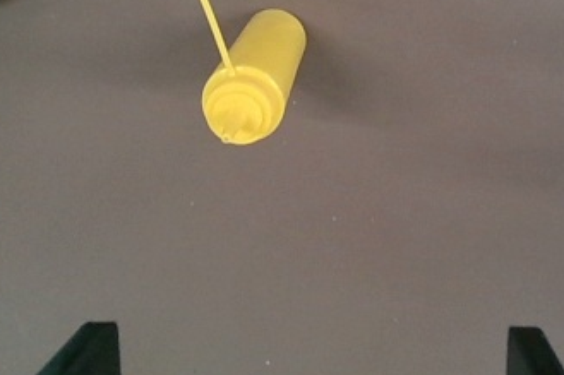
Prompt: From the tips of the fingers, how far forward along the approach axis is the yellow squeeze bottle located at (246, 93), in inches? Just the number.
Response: 8.3

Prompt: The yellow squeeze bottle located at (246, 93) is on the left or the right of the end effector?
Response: left

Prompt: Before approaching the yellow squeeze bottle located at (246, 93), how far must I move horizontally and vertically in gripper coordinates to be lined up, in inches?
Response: left by 2.0 and up by 1.6

